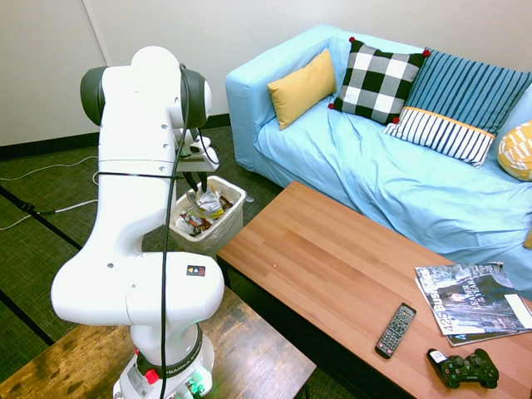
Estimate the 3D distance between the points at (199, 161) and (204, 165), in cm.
1.8
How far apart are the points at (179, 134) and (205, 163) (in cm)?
17.8
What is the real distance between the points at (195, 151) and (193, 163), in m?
0.067
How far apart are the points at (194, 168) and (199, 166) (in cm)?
2.3
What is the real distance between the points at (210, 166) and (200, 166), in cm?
3.9
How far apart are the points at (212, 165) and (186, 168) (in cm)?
11.0
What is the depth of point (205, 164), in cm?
108.6
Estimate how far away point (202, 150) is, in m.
1.038
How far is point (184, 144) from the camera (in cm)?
95.0
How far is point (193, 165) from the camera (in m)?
1.108
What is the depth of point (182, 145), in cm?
95.0
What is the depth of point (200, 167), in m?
1.102
